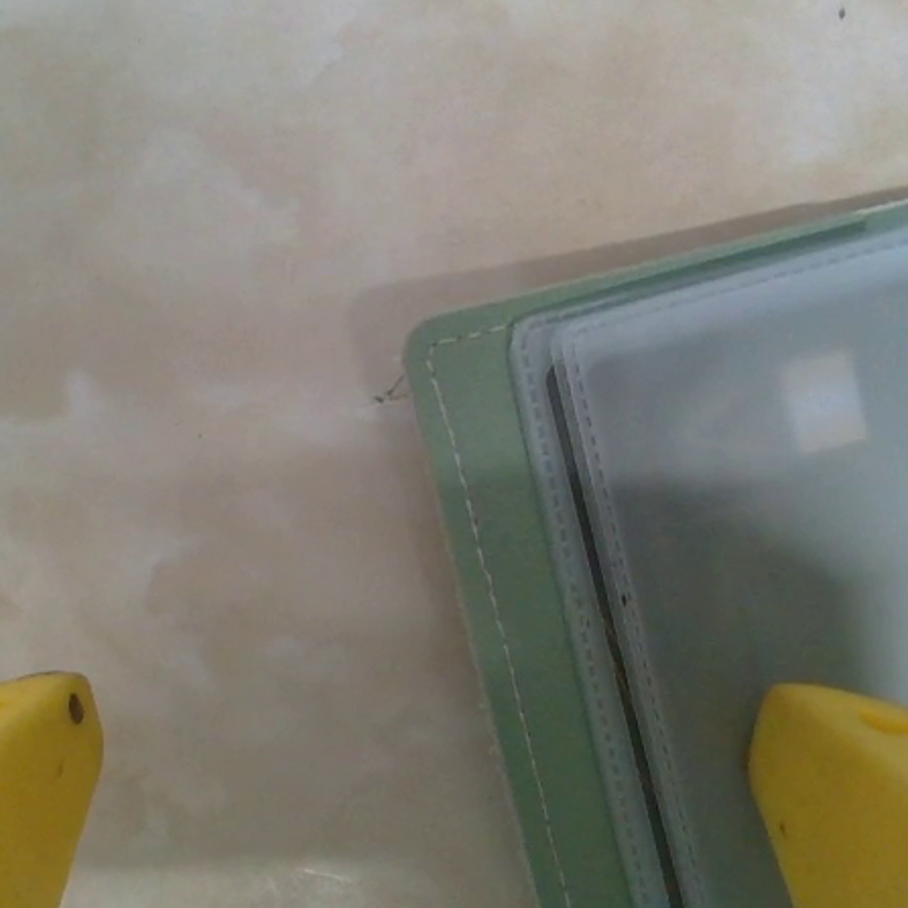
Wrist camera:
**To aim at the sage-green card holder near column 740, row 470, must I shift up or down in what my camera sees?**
up

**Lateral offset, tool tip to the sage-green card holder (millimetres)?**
38 to the right

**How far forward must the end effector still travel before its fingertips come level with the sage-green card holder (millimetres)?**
16

